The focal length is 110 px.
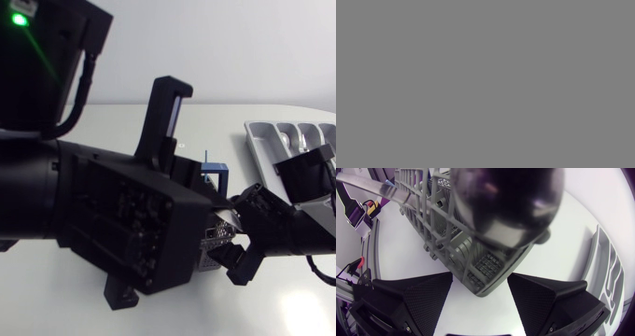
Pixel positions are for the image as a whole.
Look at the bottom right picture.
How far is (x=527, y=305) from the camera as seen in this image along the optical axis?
65 millimetres

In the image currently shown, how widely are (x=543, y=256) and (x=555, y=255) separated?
37 mm

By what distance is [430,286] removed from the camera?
0.062 meters

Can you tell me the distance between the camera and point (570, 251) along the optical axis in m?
0.214

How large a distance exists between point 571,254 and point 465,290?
0.276 meters

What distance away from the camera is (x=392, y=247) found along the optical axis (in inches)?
9.09

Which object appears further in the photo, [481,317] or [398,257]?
[398,257]

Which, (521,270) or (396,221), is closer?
(521,270)

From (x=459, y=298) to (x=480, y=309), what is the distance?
0.042 metres

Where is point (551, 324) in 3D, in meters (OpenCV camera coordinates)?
(0.039, 0.044, 0.037)

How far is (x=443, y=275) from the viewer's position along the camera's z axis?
0.084 meters

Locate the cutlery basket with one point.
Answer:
(436, 224)

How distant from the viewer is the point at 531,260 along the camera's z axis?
0.206 m

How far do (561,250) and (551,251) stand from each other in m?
0.039

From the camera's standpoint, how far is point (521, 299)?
0.248ft

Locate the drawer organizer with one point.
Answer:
(606, 273)

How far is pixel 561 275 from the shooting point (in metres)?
0.184

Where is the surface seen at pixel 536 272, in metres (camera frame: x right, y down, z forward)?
(0.113, 0.052, 0.192)

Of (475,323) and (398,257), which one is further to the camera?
(398,257)
